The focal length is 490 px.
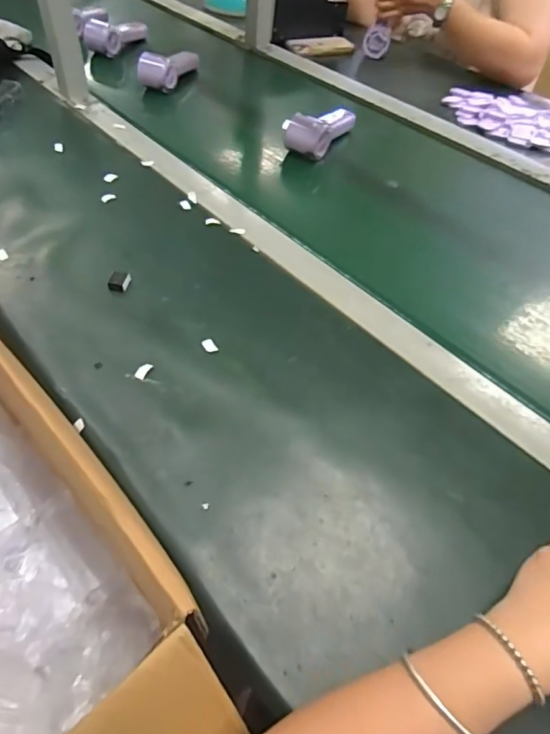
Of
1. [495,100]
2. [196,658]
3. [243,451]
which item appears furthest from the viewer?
[495,100]

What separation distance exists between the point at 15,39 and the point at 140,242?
2.243ft

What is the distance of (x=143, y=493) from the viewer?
42.8 centimetres

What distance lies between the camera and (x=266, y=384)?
0.502 metres

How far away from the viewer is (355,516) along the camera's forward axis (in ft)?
1.383

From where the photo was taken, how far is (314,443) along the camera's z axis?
18.38 inches

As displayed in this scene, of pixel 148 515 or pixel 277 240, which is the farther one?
pixel 277 240

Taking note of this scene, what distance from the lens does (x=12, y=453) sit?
50.2 centimetres

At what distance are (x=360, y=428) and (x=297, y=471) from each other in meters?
0.080

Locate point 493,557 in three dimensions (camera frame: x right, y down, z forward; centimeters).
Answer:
(16.8, 14.7, 39.2)

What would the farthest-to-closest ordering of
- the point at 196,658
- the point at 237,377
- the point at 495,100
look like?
the point at 495,100, the point at 237,377, the point at 196,658

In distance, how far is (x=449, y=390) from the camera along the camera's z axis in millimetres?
518

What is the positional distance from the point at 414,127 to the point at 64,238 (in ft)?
2.078

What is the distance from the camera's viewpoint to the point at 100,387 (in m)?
0.490

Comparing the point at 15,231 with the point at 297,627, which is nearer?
the point at 297,627

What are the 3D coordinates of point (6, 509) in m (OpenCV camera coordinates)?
(-0.262, 0.138, 0.465)

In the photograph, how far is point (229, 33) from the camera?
110.9 cm

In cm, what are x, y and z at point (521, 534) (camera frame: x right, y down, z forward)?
(19.5, 13.3, 40.5)

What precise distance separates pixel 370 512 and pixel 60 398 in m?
0.314

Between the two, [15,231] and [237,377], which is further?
[15,231]

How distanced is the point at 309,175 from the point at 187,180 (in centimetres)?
21.5

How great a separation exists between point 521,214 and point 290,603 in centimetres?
65.0

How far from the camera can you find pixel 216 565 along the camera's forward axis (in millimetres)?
393
